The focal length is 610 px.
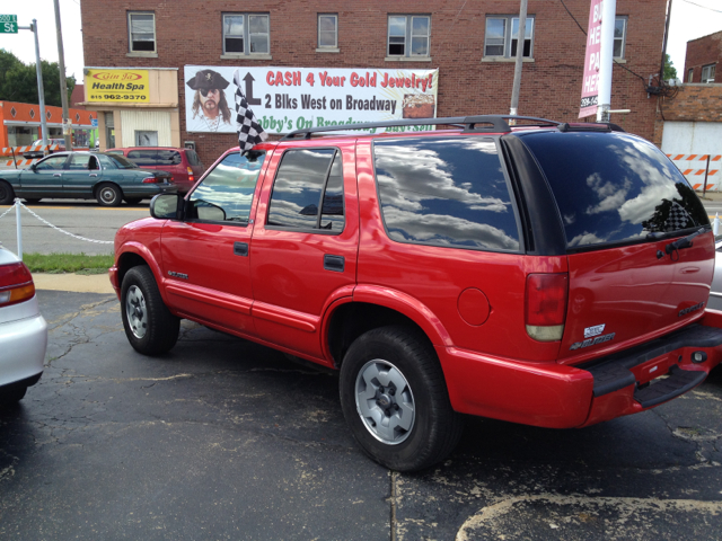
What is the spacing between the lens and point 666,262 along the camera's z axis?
3215 millimetres

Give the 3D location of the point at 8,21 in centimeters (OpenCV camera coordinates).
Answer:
(-1278, -902, 2211)

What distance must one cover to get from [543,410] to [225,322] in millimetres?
2517

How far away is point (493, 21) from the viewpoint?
915 inches

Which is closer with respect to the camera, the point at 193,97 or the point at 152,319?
the point at 152,319

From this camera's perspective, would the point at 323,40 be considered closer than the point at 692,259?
No

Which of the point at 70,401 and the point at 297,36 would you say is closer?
the point at 70,401

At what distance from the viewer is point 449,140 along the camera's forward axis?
3.16m

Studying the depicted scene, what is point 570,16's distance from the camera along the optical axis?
2272cm

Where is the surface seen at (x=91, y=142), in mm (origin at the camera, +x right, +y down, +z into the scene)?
(-20324, -9672, 46062)

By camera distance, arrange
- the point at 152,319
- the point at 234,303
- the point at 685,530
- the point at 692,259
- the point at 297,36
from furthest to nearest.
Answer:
the point at 297,36 → the point at 152,319 → the point at 234,303 → the point at 692,259 → the point at 685,530

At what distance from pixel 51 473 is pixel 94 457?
0.24 meters

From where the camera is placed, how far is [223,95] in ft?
79.2

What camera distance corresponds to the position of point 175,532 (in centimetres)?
281

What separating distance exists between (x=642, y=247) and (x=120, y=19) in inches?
1000

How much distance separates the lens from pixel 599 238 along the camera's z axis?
2893 mm

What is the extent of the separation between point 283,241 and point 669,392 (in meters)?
2.34

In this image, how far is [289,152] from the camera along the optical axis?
407 cm

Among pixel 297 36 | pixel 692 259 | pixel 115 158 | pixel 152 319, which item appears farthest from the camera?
pixel 297 36

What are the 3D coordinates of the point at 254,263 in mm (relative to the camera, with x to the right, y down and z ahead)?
(-713, -49, 4078)

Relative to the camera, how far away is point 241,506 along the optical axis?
119 inches

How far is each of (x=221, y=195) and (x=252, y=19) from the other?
21.5 meters

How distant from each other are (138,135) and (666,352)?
25.2 m
